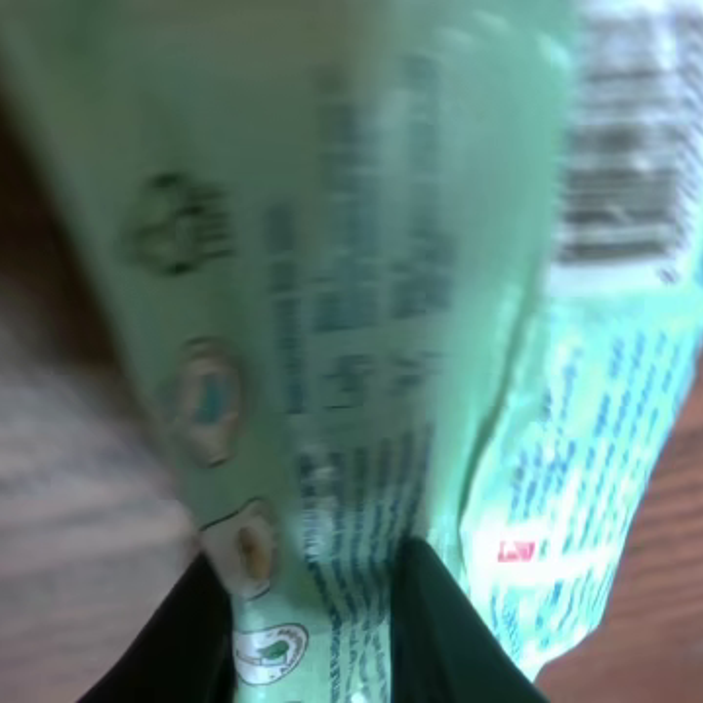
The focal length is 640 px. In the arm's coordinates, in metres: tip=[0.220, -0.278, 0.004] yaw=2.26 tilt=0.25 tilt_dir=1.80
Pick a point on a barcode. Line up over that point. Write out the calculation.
Barcode: pixel (641, 157)
Going straight down, the gripper lands at: (296, 577)
Error right in the image ~ 0.046 m
Error up in the image ~ 0.058 m
Image right, in the arm's axes = (cos(yaw), sin(yaw)) = (cos(2.26), sin(2.26)) = (-0.636, 0.772)
Image up, in the arm's axes = (-sin(yaw), cos(yaw)) = (-0.772, -0.636)
Move = error right * image right + error up * image up = 0.046 * (-0.636, 0.772) + 0.058 * (-0.772, -0.636) = (-0.074, -0.001) m
New position = tip + move = (0.220, -0.278) + (-0.074, -0.001) = (0.146, -0.279) m
Length of the move = sqrt((-0.074)**2 + (-0.001)**2) = 0.074 m
Lined up before moving (within 0.02 m)? 0.074 >= 0.02, so no
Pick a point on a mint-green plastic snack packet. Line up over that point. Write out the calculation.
Mint-green plastic snack packet: pixel (403, 194)
Going straight down, the gripper lands at: (296, 577)
Error right in the image ~ 0.015 m
Error up in the image ~ 0.055 m
Image right, in the arm's axes = (cos(yaw), sin(yaw)) = (cos(2.26), sin(2.26)) = (-0.636, 0.772)
Image up, in the arm's axes = (-sin(yaw), cos(yaw)) = (-0.772, -0.636)
Move = error right * image right + error up * image up = 0.015 * (-0.636, 0.772) + 0.055 * (-0.772, -0.636) = (-0.052, -0.023) m
New position = tip + move = (0.220, -0.278) + (-0.052, -0.023) = (0.168, -0.301) m
Length of the move = sqrt((-0.052)**2 + (-0.023)**2) = 0.057 m
Lined up before moving (within 0.02 m)? 0.057 >= 0.02, so no
